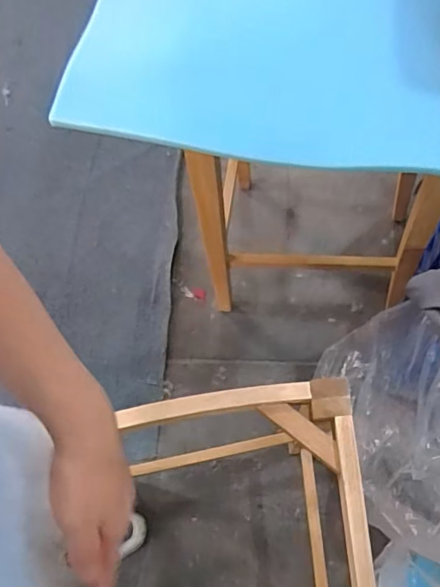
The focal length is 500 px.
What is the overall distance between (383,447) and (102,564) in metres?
0.735

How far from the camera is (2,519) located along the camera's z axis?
0.438 meters

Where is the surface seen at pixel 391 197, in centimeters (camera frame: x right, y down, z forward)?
(46.4, -23.1, 135.0)

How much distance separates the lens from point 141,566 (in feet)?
3.504

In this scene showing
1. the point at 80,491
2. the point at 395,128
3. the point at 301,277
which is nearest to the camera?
the point at 80,491

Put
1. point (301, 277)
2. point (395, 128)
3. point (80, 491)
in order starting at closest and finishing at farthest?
point (80, 491)
point (395, 128)
point (301, 277)

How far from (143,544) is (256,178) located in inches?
39.04

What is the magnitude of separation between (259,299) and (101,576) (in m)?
0.972

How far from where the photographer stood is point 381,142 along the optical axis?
1.955 ft

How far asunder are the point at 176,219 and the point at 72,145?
38.8 cm

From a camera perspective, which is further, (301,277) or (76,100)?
(301,277)

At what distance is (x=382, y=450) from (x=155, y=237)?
0.804m

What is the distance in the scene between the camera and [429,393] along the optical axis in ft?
2.786

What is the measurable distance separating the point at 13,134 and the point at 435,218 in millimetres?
1229

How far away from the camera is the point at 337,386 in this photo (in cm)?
55.2

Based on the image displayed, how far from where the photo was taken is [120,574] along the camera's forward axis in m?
1.062

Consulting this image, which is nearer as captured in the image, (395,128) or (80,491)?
(80,491)

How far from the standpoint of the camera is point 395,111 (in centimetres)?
63.8

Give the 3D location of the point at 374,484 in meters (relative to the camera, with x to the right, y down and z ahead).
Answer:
(0.328, 0.410, 0.963)

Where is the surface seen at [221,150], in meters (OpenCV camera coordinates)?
(0.009, -0.150, 0.626)

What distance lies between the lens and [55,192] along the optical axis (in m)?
1.542

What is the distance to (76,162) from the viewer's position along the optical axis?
1553mm
